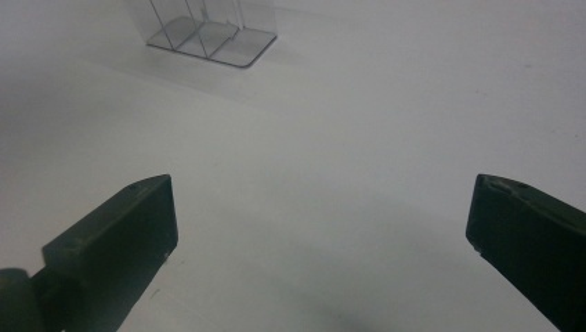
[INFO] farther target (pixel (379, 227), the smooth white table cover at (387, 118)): The smooth white table cover at (387, 118)
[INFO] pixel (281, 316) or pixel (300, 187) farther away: Pixel (300, 187)
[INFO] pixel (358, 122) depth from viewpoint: 20.8 cm
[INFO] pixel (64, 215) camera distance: 18.5 cm
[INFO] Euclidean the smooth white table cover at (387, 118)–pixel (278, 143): 7.7 cm
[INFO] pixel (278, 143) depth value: 20.4 cm
